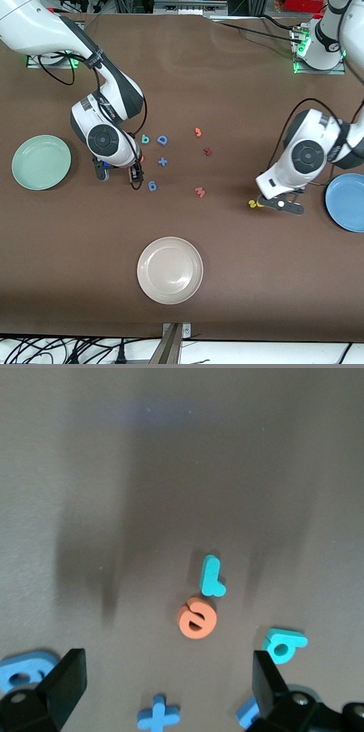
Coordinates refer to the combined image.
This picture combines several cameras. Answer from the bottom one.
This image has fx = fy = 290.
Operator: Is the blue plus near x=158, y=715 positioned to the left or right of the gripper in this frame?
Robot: Left.
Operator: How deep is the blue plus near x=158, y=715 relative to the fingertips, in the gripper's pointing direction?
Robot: About 3.5 centimeters.
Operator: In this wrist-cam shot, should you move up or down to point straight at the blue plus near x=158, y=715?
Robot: Down.
